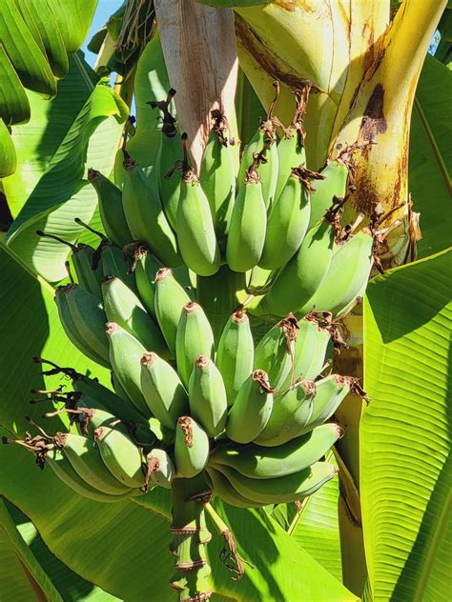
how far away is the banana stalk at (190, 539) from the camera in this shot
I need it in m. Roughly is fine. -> About 1.2 metres
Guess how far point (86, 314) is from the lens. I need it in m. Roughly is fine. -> About 1.3 metres
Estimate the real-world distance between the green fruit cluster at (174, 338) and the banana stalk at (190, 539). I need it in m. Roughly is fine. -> About 0.2 metres
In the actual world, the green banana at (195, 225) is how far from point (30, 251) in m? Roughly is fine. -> About 0.6 metres
